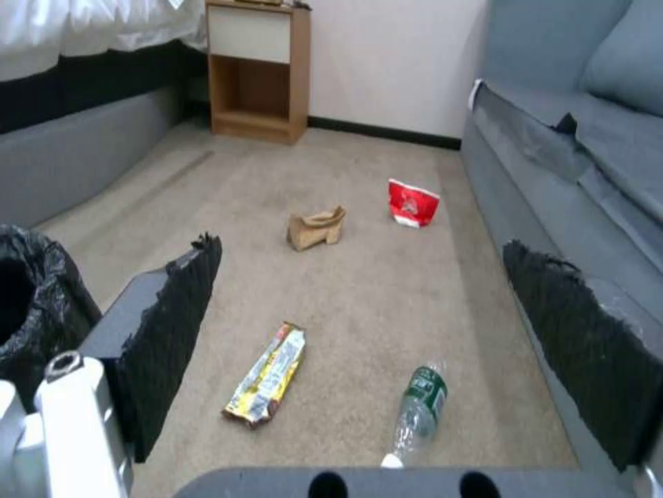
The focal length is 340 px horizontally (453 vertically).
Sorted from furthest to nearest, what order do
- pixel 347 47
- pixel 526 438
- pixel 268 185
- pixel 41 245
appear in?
pixel 347 47, pixel 268 185, pixel 526 438, pixel 41 245

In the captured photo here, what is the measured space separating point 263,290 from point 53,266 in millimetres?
489

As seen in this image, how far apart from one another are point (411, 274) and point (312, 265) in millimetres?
254

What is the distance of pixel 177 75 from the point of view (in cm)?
144.1

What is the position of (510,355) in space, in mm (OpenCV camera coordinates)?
(358, 161, 676)

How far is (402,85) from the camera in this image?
5.532 ft

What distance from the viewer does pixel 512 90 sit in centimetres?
109.1

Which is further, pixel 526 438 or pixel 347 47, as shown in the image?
pixel 347 47

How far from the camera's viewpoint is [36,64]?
0.793 meters

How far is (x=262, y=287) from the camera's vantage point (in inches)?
30.38

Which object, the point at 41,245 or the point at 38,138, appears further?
the point at 38,138

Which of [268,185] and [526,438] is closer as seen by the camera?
[526,438]

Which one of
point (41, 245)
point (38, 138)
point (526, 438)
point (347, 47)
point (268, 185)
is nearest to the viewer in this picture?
point (41, 245)

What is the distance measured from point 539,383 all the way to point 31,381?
72.6 centimetres

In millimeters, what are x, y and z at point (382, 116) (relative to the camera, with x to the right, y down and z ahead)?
(259, -520, 1760)

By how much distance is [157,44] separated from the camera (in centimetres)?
120.4

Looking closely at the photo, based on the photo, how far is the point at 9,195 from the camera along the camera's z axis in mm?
801

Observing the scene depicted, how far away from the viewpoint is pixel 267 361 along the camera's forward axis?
0.598 m

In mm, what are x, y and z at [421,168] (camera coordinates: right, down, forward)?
(394, -268, 1491)

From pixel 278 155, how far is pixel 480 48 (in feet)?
3.317

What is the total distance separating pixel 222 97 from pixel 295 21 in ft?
1.548

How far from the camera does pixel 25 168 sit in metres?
0.824

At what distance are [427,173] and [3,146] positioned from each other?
52.82 inches
